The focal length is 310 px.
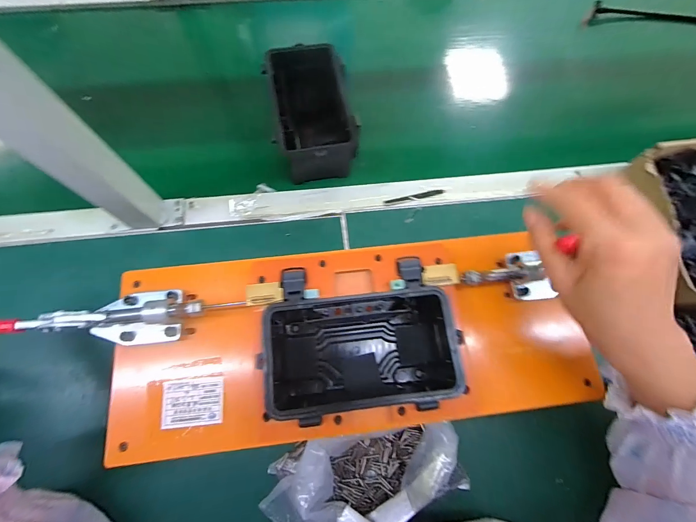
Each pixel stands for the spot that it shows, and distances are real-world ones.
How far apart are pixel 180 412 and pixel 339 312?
0.567 ft

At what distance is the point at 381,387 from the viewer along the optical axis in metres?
0.340

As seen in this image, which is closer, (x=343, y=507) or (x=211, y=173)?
(x=343, y=507)

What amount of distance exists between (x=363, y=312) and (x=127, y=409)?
0.235 meters

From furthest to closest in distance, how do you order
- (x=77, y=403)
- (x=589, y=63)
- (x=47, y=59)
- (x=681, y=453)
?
(x=589, y=63) > (x=47, y=59) > (x=77, y=403) > (x=681, y=453)

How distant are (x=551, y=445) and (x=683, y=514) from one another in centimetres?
11.3

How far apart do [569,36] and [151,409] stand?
0.870m

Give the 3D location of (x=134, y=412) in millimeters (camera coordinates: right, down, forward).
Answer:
(-197, 139, 288)

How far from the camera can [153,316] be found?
0.279m

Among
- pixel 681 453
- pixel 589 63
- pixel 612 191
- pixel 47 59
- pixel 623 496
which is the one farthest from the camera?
pixel 589 63

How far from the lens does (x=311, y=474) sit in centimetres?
30.4

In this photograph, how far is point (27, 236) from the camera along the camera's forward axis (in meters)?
0.410

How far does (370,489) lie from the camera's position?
0.337m

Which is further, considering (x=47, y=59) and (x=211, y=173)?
(x=211, y=173)

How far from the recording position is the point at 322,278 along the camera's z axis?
304mm

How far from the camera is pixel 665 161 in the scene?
0.403 metres

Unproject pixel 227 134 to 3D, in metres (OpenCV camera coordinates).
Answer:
(-0.277, -0.289, 0.718)

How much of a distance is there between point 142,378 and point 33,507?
13.9cm

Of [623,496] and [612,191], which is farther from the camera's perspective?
[623,496]

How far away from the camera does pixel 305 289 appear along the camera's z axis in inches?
11.70

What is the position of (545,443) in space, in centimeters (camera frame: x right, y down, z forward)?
(22.7, 21.0, 36.0)

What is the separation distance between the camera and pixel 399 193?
1.479ft

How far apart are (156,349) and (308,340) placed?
150 mm
